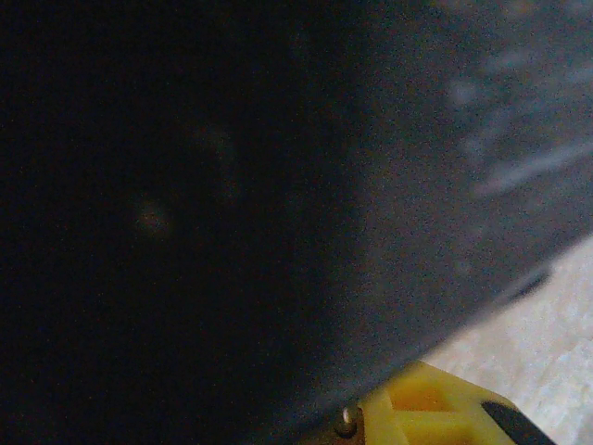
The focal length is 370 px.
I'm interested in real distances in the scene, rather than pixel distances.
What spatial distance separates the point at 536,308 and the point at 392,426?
19.3cm

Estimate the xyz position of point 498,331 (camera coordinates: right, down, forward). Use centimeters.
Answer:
(10.7, 5.4, 18.5)

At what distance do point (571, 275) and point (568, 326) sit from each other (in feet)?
0.113

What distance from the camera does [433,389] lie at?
67mm

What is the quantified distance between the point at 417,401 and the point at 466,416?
0.012 meters

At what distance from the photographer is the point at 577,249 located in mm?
224

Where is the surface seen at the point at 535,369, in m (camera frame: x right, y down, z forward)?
(0.144, 0.085, 0.213)

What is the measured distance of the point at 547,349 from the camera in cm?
21.8

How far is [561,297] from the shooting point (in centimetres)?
22.0

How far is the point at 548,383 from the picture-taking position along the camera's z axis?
8.88 inches

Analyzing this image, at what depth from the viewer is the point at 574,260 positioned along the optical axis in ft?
0.733

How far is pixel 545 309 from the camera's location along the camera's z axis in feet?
0.692

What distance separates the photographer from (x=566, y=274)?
0.220 meters
